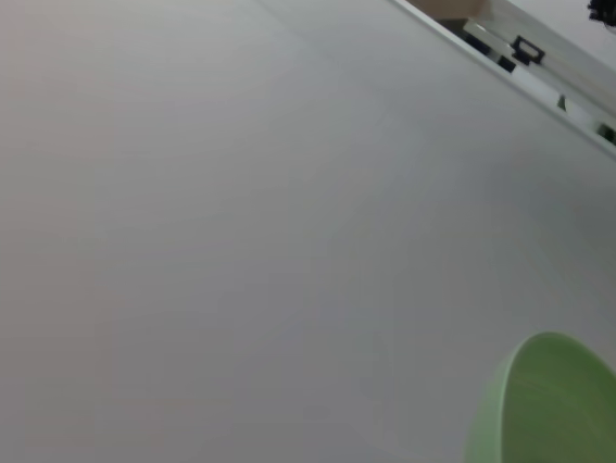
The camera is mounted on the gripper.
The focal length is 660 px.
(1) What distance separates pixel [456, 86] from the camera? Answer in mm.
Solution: I'd estimate 1171 mm.
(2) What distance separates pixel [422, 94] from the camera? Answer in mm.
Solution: I'd estimate 1089 mm.
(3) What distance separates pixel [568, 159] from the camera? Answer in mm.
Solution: I'd estimate 1130 mm.
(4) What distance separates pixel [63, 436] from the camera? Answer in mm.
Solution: I'd estimate 458 mm.
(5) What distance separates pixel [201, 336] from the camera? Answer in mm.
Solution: I'd estimate 546 mm.
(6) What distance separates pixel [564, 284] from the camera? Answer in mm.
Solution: I'd estimate 838 mm.
